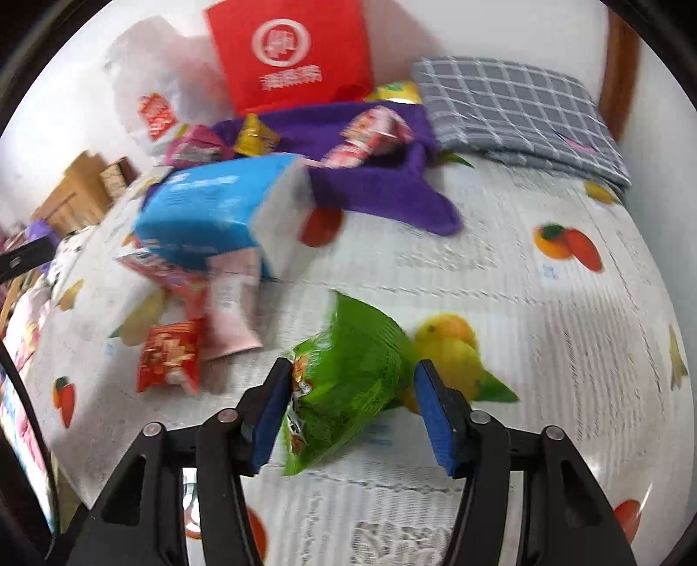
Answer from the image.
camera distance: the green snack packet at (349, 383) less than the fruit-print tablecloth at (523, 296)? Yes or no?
Yes.
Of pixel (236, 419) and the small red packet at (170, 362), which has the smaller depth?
Pixel (236, 419).
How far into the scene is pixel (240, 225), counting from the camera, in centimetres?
15.3 cm.
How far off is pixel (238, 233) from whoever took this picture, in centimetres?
15.7 cm.
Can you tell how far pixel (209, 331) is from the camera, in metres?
0.157 m.
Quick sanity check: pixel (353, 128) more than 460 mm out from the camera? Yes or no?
No.
